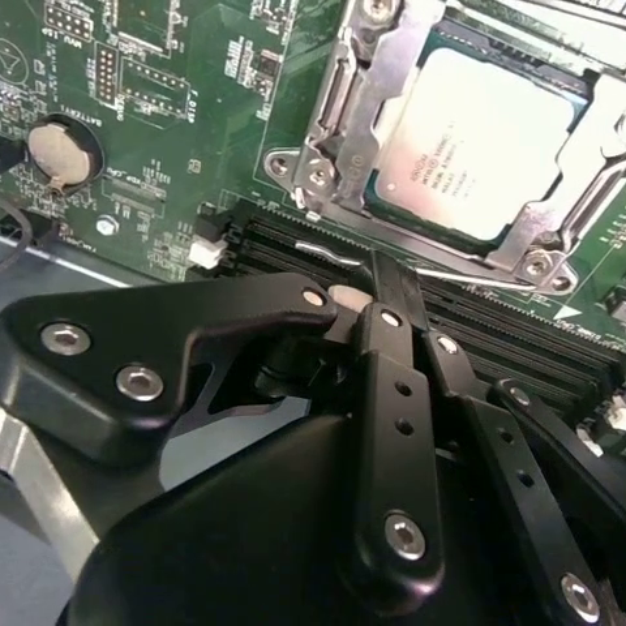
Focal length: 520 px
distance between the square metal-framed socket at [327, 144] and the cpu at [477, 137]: 4.1cm
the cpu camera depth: 13.3cm
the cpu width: 4.5cm
